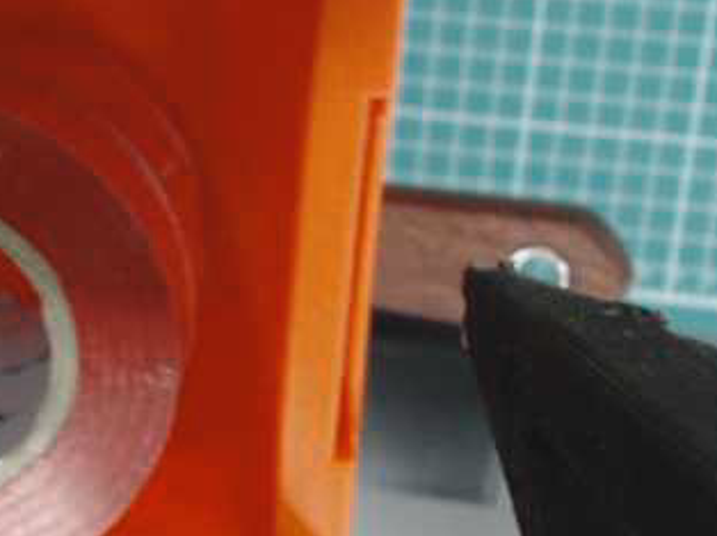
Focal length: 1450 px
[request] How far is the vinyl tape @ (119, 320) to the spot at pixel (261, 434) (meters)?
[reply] Looks like 0.060m.
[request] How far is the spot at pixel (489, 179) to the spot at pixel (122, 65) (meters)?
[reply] Looks like 0.248m.
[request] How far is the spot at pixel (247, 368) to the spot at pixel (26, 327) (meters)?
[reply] Looks like 0.034m.
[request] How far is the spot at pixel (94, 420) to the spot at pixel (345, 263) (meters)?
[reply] Looks like 0.051m.
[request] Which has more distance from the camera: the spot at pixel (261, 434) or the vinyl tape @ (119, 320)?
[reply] That's the spot at pixel (261, 434).
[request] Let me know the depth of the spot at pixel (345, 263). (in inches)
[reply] Around 8.0in.
